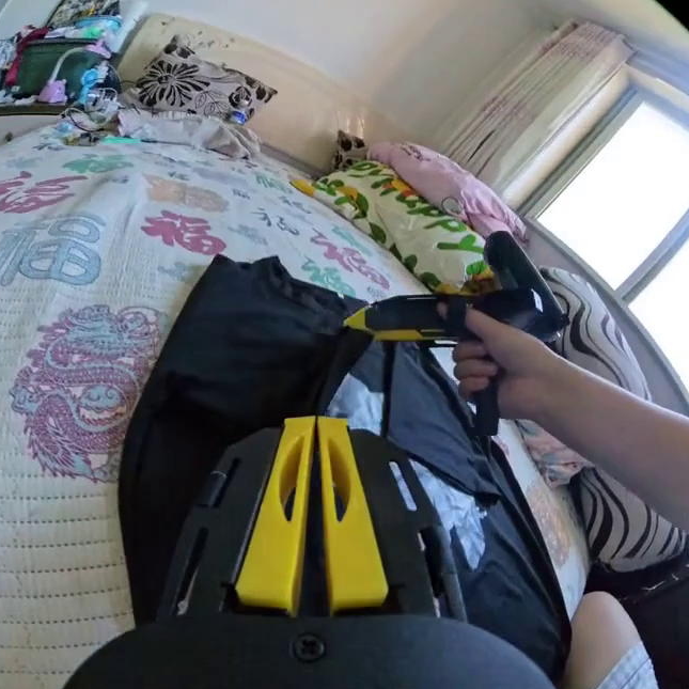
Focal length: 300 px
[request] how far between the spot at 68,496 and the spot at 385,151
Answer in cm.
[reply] 214.3 cm
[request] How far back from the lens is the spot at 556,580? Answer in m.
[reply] 0.345 m
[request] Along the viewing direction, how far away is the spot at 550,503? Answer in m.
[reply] 0.585 m
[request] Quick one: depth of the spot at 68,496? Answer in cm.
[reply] 13.2 cm
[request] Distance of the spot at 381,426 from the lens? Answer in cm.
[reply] 37.3 cm
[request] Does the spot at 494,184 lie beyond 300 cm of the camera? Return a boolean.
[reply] false
